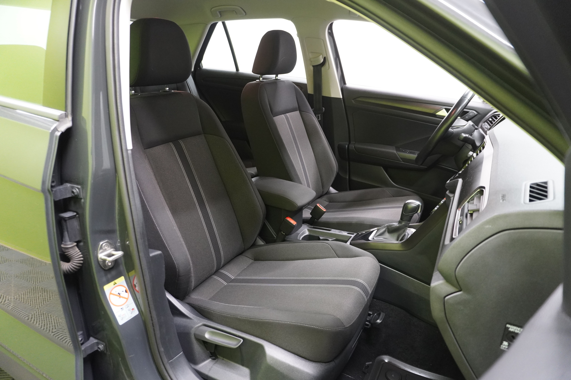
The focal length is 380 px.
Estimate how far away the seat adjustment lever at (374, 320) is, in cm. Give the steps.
Endpoints: (366, 319), (383, 319)
Real span ~ 5.0 cm
Span in the image = 383 - 366 = 17 px
Depth = focal length * real span / span in the image = 380 * 5.0 / 17 = 111.8 cm
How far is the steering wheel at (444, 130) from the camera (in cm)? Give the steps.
Endpoints: (471, 91), (416, 163)
Real span ~ 35.9 cm
Span in the image = sqrt((471 - 416)**2 + (163 - 91)**2) = 91 px
Depth = focal length * real span / span in the image = 380 * 35.9 / 91 = 149.9 cm
